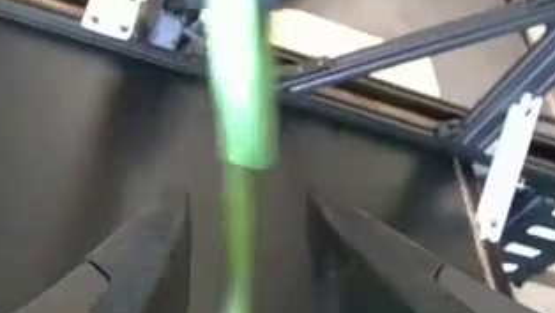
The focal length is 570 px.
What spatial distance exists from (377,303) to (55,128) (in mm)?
453

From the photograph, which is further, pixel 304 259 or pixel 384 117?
pixel 384 117

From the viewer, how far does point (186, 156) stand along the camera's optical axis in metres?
0.520

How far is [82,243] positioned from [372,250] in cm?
38.3

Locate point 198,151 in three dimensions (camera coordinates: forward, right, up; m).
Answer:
(0.529, -0.074, 0.005)

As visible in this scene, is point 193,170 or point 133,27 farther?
point 133,27

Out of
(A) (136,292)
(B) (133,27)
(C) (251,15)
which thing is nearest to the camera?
(A) (136,292)

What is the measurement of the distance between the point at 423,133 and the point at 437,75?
0.139 metres

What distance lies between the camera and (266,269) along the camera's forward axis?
48.2 centimetres

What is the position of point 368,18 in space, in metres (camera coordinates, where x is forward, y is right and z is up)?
(2.494, 0.381, 0.593)

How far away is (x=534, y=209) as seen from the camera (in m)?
0.735

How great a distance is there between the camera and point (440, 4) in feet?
9.332

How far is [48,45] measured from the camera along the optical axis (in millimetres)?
532

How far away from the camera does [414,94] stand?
2.284 feet

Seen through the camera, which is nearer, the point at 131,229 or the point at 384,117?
the point at 131,229

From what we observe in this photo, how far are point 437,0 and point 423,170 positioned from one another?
242.7 cm

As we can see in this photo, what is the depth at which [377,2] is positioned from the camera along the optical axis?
8.576 ft

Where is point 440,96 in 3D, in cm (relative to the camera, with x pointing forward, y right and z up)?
(73.2, 19.7, 7.5)

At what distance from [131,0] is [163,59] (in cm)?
7.7

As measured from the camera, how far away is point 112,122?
1.664 feet

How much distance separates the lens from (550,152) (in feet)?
2.438

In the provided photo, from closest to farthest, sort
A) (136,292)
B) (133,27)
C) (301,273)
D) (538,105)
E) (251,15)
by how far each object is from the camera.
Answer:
(136,292), (251,15), (301,273), (133,27), (538,105)

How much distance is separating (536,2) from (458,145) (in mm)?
184
